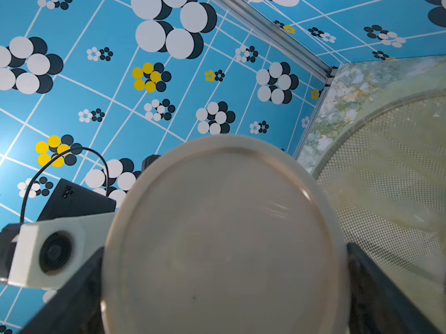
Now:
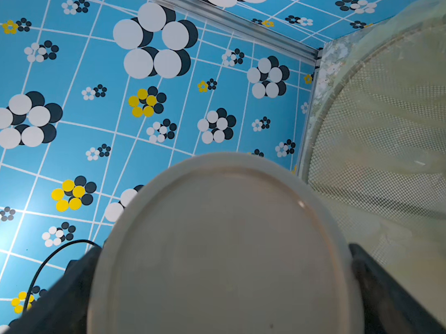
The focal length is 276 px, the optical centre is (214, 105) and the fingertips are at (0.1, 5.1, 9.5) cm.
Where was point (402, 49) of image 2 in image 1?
[441, 107]
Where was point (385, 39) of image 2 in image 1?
[425, 91]
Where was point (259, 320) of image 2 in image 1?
out of view
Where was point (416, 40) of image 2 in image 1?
out of view
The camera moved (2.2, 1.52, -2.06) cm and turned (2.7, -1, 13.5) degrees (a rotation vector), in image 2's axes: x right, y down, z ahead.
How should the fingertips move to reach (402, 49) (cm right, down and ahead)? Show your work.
In image 1: (441, 107)
Lens distortion: small
With the camera's turn undone = (441, 107) rotated by (-2.7, 1, -13.5) degrees = (444, 66)
Parallax in x = 444 - 402 = 42 px
Pixels from centre = 444 - 214 = 230 px
Depth = (focal length · move right - pixels from centre · move ahead) / parallax = (276 · 2.2 - 230 · (-2.06)) / 42 = (607.2 - (-473.8)) / 42 = 1081 / 42 = 25.7 cm
Right of the camera ≈ 17.4 cm
Down from the camera ≈ -4.9 cm
Offset = (right, down, depth) - fingertips = (17.4, -4.9, 25.7) - (0.1, 5.1, 9.5) = (17.3, -10.0, 16.2) cm
Between the fingers? no
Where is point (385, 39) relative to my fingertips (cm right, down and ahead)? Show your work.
In image 1: (425, 91)
Lens distortion: small
With the camera's turn undone = (425, 91) rotated by (-2.7, 1, -13.5) degrees = (424, 54)
Parallax in x = 424 - 385 = 39 px
Pixels from centre = 424 - 214 = 210 px
Depth = (focal length · move right - pixels from centre · move ahead) / parallax = (276 · 2.2 - 210 · (-2.06)) / 39 = (607.2 - (-432.6)) / 39 = 1039.8 / 39 = 26.7 cm
Right of the camera ≈ 16.5 cm
Down from the camera ≈ -5.9 cm
Offset = (right, down, depth) - fingertips = (16.5, -5.9, 26.7) - (0.1, 5.1, 9.5) = (16.4, -11.0, 17.2) cm
Between the fingers? no
